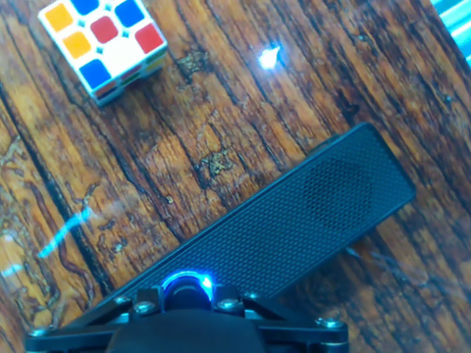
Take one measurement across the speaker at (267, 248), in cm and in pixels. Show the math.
Physical size ≈ 5.7 cm
Edges: (238, 207), (292, 283)
Apparent size = sqrt((292 - 238)^2 + (283 - 207)^2) = 93 px
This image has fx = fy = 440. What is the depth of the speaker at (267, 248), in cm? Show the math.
Depth = focal length * physical size / apparent size = 440 * 5.7 / 93 = 27.0 cm
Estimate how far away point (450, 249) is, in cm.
34.9
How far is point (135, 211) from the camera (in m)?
0.324
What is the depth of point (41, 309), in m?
0.317
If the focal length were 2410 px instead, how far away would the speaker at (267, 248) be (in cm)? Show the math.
Depth = focal length * physical size / apparent size = 2410 * 5.7 / 93 = 147.7 cm
